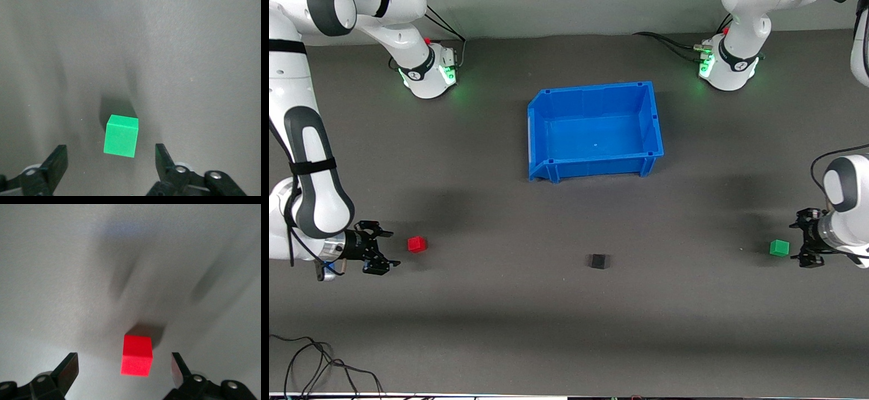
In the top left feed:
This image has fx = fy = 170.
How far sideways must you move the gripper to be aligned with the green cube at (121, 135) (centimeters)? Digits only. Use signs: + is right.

0.9

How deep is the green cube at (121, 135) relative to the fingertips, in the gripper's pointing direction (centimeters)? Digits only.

2.2

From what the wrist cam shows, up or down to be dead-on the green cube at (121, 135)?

up

